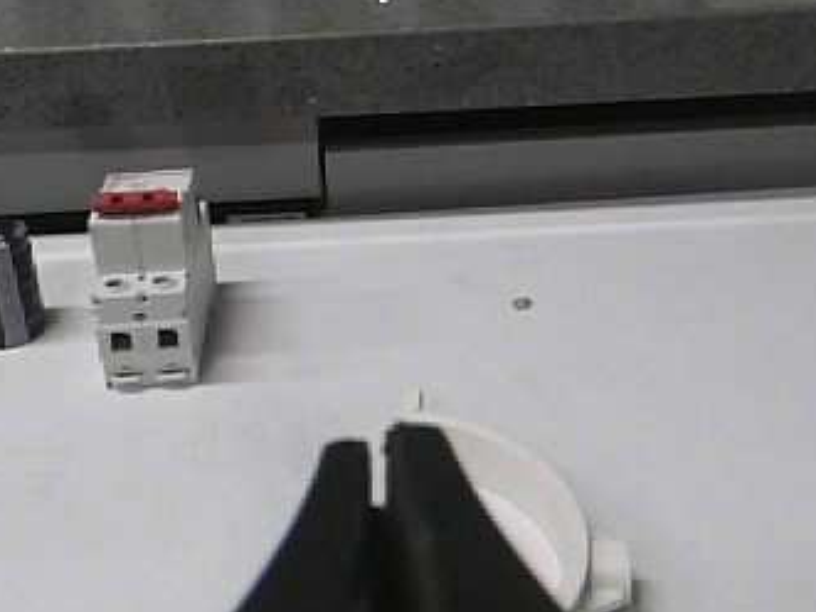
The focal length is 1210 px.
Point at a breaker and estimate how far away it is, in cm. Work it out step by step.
Location: (146, 213)
Edge pixels: (148, 171), (156, 383)
Apparent span = √((156 − 148)² + (383 − 171)²) = 212 px
Real span ≈ 8.1 cm
Distance = focal length × real span / apparent span = 1210 × 8.1 / 212 = 46.2 cm
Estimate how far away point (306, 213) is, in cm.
58.2
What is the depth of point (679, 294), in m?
0.50
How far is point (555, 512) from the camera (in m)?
0.36
